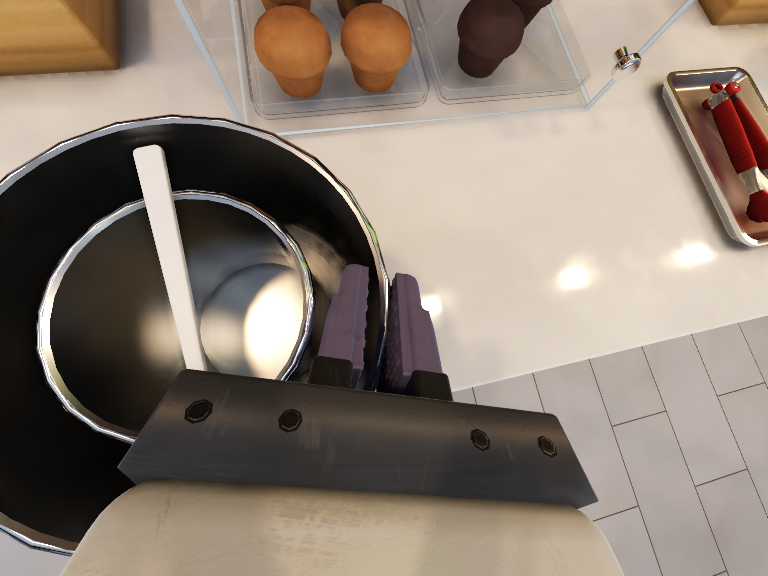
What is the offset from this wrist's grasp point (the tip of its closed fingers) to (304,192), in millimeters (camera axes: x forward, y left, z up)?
(21, 40, 60)

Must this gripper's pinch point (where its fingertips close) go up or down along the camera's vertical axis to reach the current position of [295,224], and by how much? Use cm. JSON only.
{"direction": "up", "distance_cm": 5.3}

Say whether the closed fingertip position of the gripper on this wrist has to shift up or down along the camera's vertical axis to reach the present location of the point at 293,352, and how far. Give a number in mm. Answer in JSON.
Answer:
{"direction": "down", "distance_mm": 21}

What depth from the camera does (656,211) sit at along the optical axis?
12.98 inches

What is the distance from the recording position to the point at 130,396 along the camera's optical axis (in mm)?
123

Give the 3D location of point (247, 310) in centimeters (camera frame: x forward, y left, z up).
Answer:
(21.7, 10.9, -1.8)

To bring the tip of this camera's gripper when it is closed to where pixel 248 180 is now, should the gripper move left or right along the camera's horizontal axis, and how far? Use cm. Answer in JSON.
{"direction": "left", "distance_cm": 7.5}

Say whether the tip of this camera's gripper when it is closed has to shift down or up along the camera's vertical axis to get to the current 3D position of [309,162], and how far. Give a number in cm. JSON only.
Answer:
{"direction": "up", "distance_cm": 6.3}

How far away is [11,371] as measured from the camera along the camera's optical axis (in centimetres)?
11.6

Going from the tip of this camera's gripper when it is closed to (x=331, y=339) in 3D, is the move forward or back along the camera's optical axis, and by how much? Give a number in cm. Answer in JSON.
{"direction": "back", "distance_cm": 4.8}

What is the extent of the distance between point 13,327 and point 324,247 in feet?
0.52

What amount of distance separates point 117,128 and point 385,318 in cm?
14.2

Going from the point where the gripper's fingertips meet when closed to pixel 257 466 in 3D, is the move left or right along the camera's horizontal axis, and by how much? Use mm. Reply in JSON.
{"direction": "left", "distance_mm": 18}

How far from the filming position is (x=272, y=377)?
8.25 inches

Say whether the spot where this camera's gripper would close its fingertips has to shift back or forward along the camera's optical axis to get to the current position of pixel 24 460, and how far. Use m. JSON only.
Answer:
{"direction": "back", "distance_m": 0.027}

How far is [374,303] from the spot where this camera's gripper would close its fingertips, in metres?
0.002

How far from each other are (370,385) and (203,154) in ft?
0.47

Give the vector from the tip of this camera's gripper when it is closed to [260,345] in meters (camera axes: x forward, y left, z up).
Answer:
(0.082, 0.092, -0.040)

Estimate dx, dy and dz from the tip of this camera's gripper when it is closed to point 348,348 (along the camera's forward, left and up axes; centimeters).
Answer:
(-5.0, 0.6, -1.3)

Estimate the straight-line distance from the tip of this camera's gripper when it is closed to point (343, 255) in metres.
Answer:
0.07
